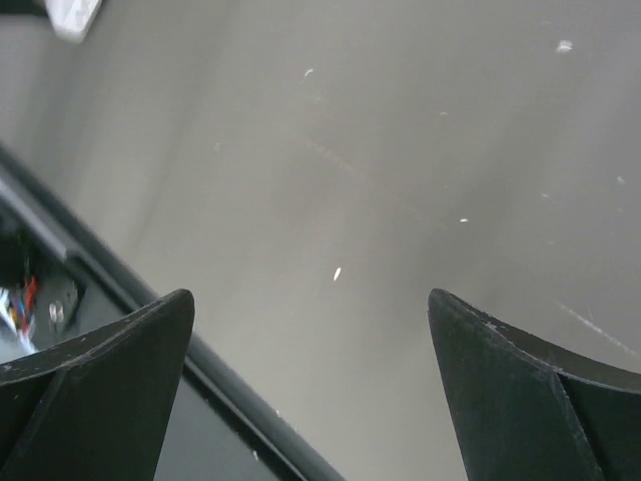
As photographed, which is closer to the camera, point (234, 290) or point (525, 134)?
point (525, 134)

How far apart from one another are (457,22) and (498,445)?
23.3 cm

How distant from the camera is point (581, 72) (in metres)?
0.208

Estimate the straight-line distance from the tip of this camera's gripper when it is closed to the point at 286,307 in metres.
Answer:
0.145

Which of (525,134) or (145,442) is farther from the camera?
(525,134)

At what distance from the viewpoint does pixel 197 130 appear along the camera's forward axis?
321 millimetres

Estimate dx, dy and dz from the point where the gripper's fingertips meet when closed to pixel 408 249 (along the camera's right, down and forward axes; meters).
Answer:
(0.060, -0.017, 0.102)

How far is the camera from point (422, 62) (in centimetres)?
24.3

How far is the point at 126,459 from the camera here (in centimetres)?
9.6

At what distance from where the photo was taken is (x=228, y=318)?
314mm

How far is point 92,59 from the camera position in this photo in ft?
1.230

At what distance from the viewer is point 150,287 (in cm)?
35.0

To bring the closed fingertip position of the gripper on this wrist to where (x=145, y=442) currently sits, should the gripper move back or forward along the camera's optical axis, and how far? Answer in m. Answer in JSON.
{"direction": "back", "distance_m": 0.042}

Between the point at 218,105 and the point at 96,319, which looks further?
the point at 96,319

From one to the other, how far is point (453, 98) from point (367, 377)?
0.187 meters

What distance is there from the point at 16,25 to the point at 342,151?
1.374 feet

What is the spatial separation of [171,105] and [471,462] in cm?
33.3

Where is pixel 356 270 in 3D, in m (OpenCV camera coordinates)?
(0.024, 0.018, 0.267)

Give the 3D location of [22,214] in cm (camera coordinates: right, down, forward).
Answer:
(-32.5, -3.2, 42.3)

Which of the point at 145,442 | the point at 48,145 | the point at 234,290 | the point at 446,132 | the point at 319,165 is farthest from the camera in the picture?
the point at 48,145

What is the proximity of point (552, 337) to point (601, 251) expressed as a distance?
0.053 meters

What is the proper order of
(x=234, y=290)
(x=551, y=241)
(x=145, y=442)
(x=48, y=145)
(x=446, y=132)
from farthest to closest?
(x=48, y=145), (x=234, y=290), (x=446, y=132), (x=551, y=241), (x=145, y=442)

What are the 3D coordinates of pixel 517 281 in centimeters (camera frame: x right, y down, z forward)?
(11.3, 2.1, 22.5)

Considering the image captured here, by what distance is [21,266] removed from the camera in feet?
1.305

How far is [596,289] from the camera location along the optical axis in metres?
0.208

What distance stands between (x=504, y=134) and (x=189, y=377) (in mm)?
303

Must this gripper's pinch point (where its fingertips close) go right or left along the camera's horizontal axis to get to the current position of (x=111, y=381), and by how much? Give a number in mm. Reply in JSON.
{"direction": "left", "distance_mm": 44}
